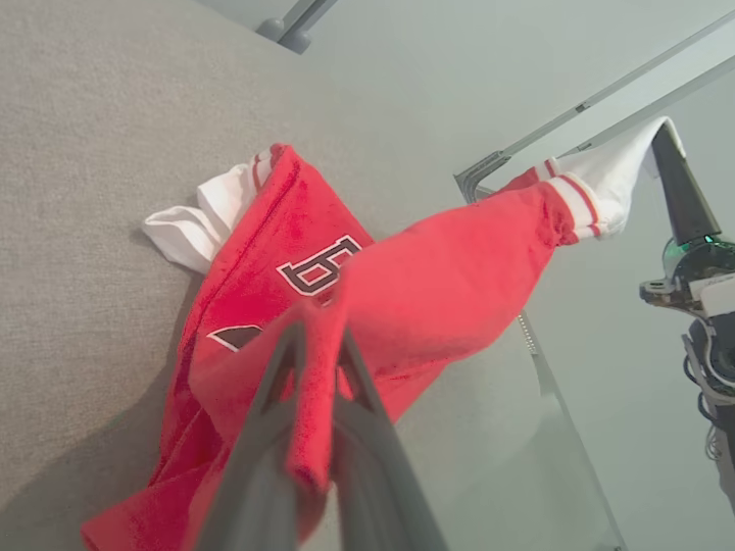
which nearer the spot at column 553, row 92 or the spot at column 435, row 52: the spot at column 435, row 52
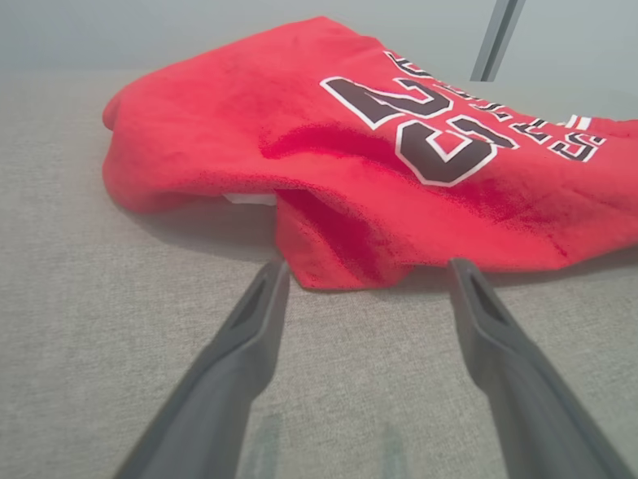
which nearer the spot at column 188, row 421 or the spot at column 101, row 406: the spot at column 188, row 421
